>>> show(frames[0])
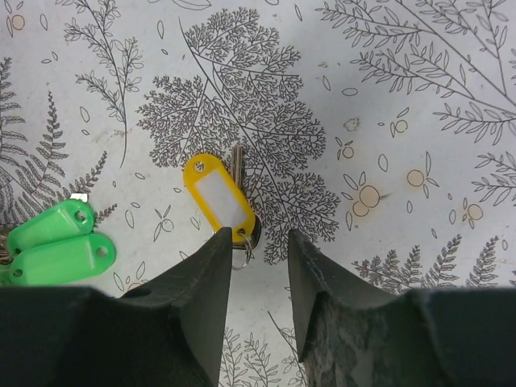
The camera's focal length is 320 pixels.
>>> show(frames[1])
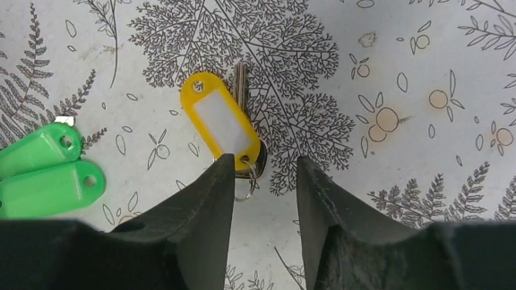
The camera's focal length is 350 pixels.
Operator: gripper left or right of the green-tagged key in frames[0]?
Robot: right
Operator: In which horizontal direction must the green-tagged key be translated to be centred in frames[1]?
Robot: right
